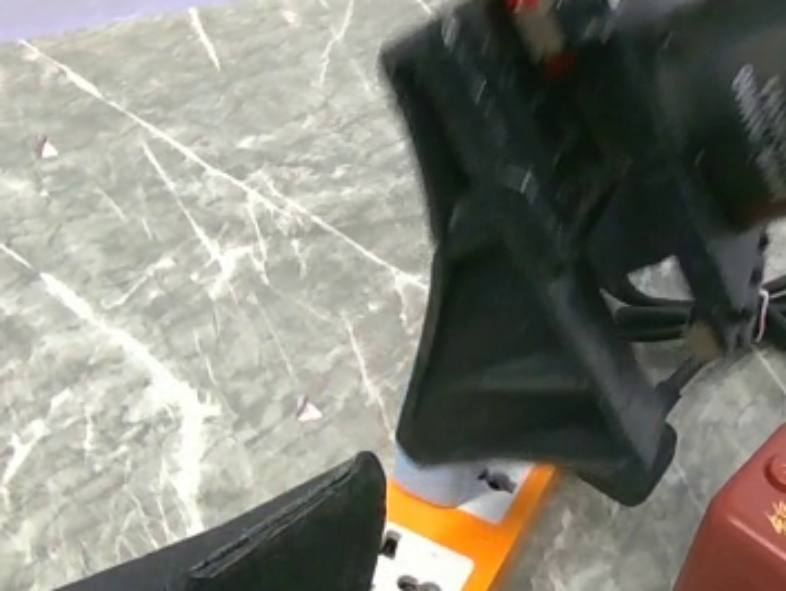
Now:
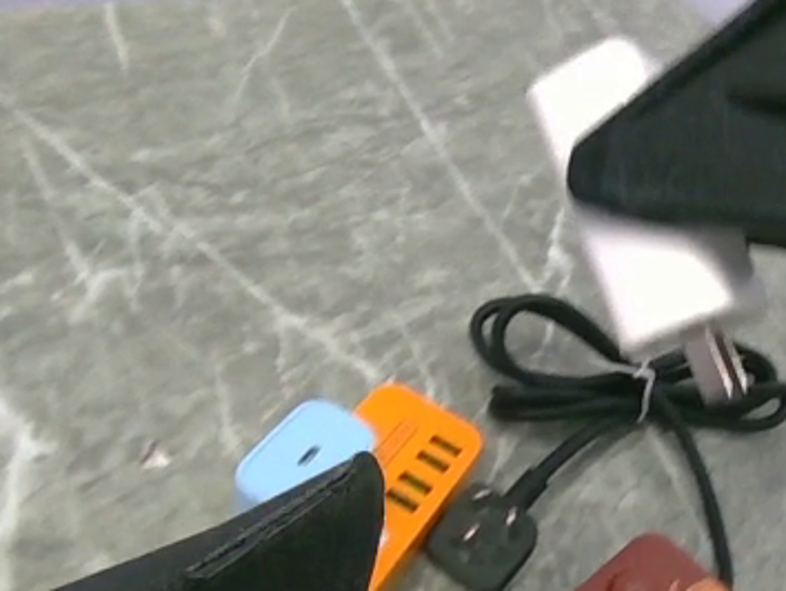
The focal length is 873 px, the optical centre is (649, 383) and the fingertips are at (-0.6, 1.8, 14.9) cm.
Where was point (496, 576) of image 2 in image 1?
[639, 489]
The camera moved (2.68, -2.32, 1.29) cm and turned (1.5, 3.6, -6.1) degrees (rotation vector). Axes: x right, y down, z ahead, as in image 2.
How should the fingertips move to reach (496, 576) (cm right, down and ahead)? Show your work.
Same point in image 1: (639, 489)
Lens distortion: small
Without the rotation = (639, 489) rotated by (-1.5, -3.6, 6.1) degrees = (571, 508)
Disparity in x = 571 - 496 = 75 px
Pixels from centre = 571 - 649 = -78 px
Depth = (focal length * move right - pixels from centre * move ahead) / disparity = (873 * 2.68 - (-78) * 1.29) / 75 = (2339.64 - (-100.62)) / 75 = 2440.26 / 75 = 32.5 cm
Right of the camera = (x - centre x) * depth / focal length = (496 - 649) * 32.5 / 873 = -5.7 cm
Down from the camera = (y - centre y) * depth / focal length = (576 - 383) * 32.5 / 873 = 7.2 cm
Offset = (right, down, depth) - fingertips = (-5.7, 7.2, 32.5) - (-0.6, 1.8, 14.9) = (-5.1, 5.4, 17.6) cm
Is that point where the fingertips would close? no
